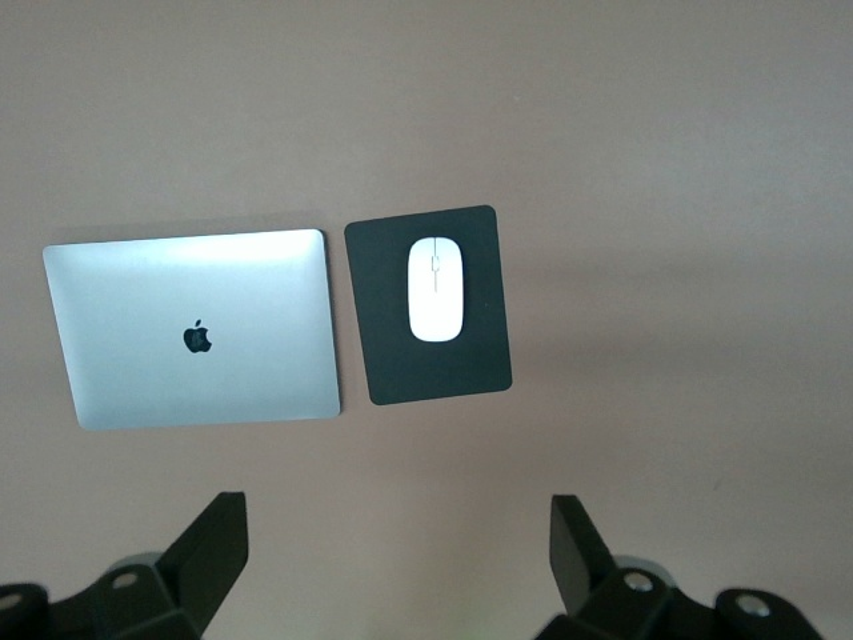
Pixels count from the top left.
**Give me the width of the silver laptop, please. (Unit: centimetres) Return JSON.**
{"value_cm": 21.0}

**How much is the width of the mouse? (Unit: centimetres) Return JSON.**
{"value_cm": 5.8}

**In this picture, how far from the camera is the silver laptop? (Unit: centimetres) Return JSON.**
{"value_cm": 57.0}

**What would a ruler say the silver laptop is, lengthwise? (Unit: centimetres) Return JSON.**
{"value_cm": 30.6}

**Roughly how long would you say the mouse is? (Unit: centimetres) Return JSON.**
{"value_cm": 11.1}

